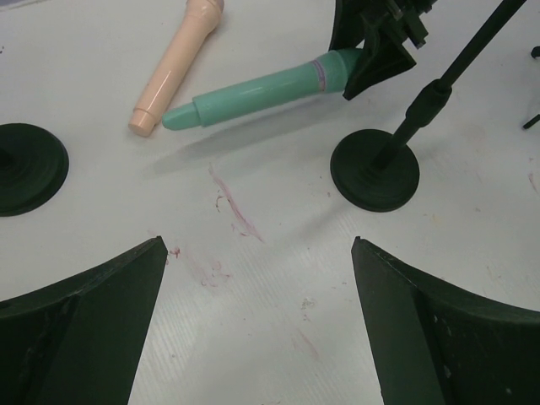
1. Is the stand seen at (35, 160) still farther away than 0.3m along the line the tool tip is pointing?
A: Yes
B: No
B
2. left or right of the jaws: the stand seen at (35, 160)
A: right
B: left
B
3. Q: lateral offset of the peach microphone from the end effector's fingertips.
A: 0.08m to the left
B: 0.08m to the right
A
4. Determine if the end effector, advanced 0.8m along its pointing direction, would still be short of the peach microphone.
A: No
B: Yes
A
